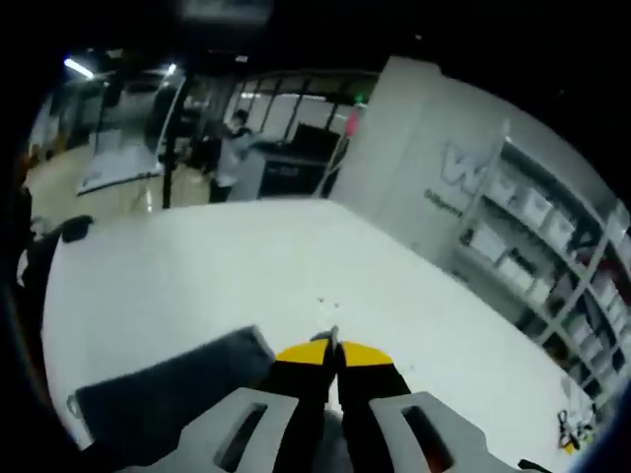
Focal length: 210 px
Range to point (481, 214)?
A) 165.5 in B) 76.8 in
B
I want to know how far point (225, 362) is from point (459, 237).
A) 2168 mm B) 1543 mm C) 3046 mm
A
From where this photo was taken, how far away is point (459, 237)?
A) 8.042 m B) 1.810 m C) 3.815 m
B
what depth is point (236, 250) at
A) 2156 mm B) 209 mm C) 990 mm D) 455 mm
D
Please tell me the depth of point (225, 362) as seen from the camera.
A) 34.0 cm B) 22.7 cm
B
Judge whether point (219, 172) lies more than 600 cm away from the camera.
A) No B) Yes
A
